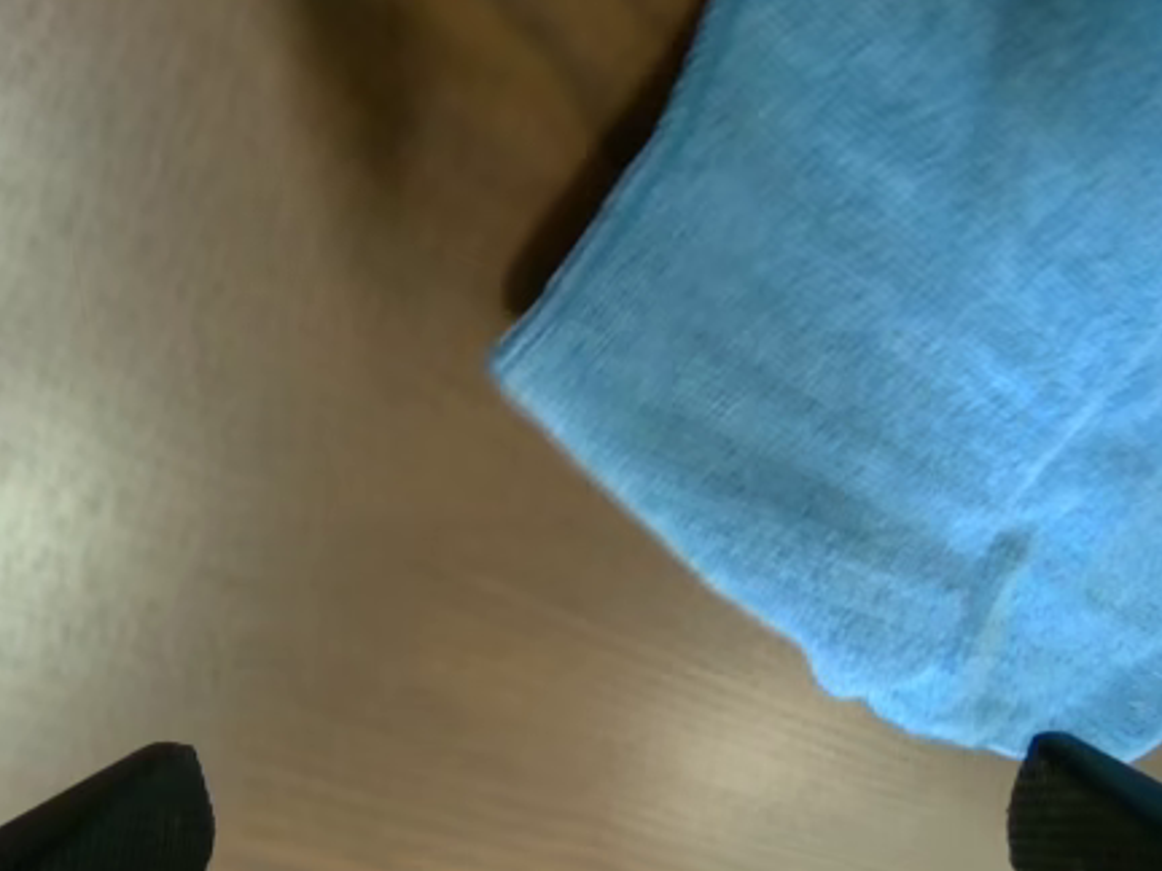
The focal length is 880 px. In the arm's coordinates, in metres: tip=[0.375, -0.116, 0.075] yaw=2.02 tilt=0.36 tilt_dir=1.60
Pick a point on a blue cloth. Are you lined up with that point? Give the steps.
Blue cloth: at (977, 345)
Spot straight below the gripper: (442, 407)
Offset right in the image ≈ 0.118 m
Offset up in the image ≈ -0.002 m
Image right, in the arm's axes = (cos(yaw), sin(yaw)) = (cos(2.02), sin(2.02)) = (-0.434, 0.901)
Image up, in the arm's axes = (-sin(yaw), cos(yaw)) = (-0.901, -0.434)
Move = offset right · image right + offset up · image up = 0.118 · (-0.434, 0.901) + (-0.002) · (-0.901, -0.434) = (-0.049, 0.107) m
Goal = tip + move = (0.375, -0.116) + (-0.049, 0.107) = (0.326, -0.009) m
Distance to move = √((-0.049)² + 0.107²) = 0.118 m
Lined up (within 0.02 m)? 0.118 ≥ 0.02, so no
